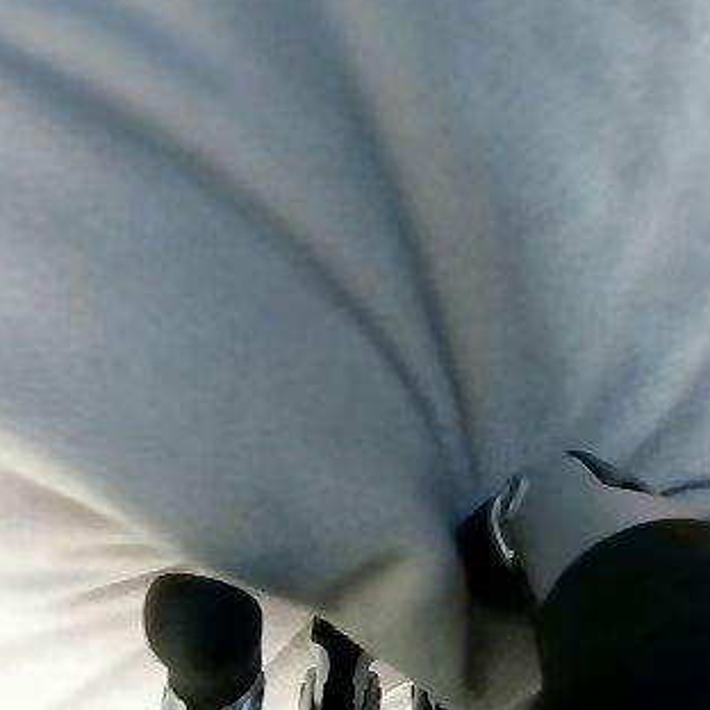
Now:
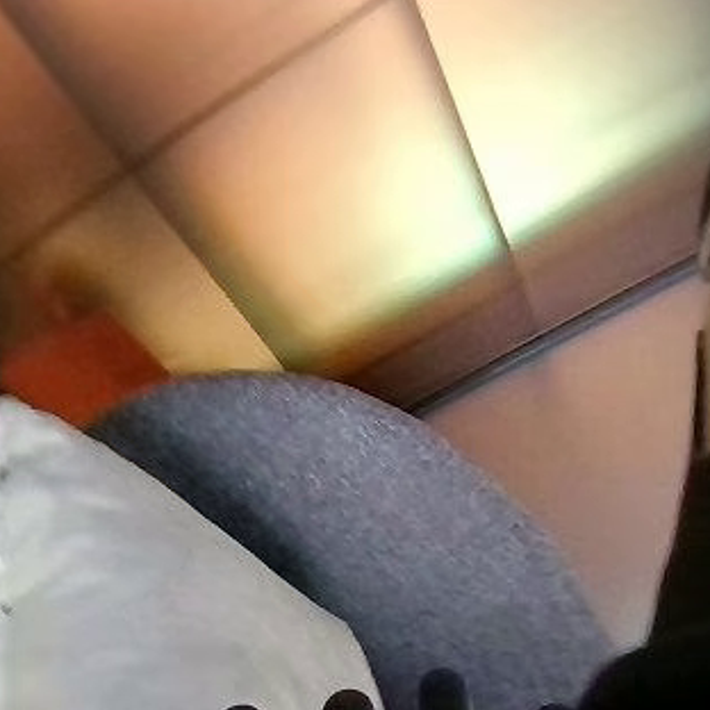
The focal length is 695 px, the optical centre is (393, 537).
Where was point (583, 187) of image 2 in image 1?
out of view
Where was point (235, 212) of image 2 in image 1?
hidden
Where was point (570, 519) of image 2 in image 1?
hidden
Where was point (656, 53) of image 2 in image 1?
out of view
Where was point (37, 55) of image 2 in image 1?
out of view
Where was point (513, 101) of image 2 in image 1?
out of view
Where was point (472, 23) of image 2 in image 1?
out of view
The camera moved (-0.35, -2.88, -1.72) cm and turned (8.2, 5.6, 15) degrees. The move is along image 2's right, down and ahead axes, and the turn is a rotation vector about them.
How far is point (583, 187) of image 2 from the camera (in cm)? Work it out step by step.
In image 1: out of view, so can't triangulate
Depth by eye ≈ 109.9 cm
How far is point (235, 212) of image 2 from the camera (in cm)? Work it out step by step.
In image 1: hidden, so can't triangulate
Depth by eye ≈ 102.7 cm
